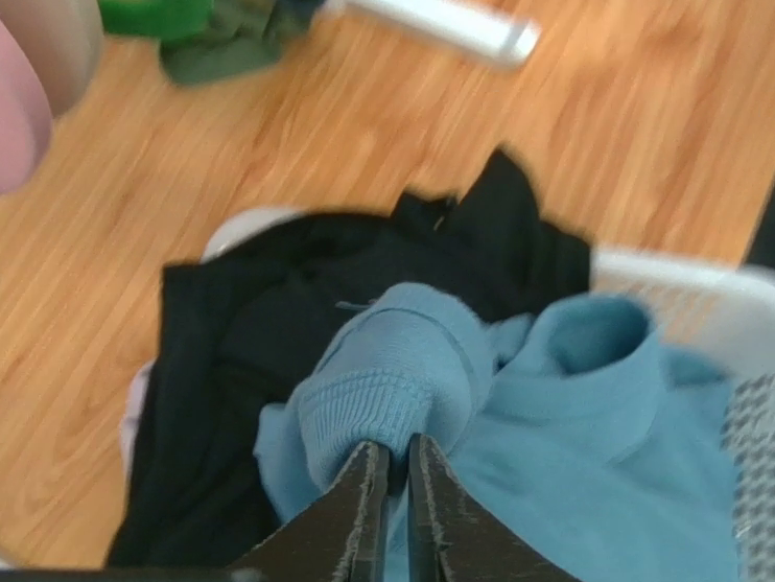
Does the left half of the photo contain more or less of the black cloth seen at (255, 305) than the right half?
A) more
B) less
A) more

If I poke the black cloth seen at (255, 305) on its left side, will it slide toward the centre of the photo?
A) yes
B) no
A) yes

